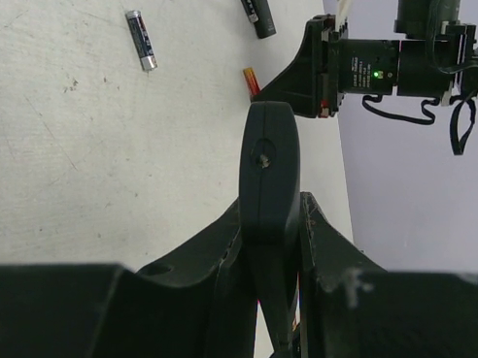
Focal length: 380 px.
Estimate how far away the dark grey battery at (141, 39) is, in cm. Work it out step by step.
Real size ≈ 4.2 cm
Endpoints: (132, 11), (151, 69)
Size in the image = √((151 − 132)² + (69 − 11)²) = 61 px
Distance from the camera = focal length × real size ÷ size in the image = 380 × 4.2 ÷ 61 = 26.2 cm
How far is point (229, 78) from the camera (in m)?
0.405
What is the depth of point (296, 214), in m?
0.090
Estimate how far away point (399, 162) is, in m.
0.790
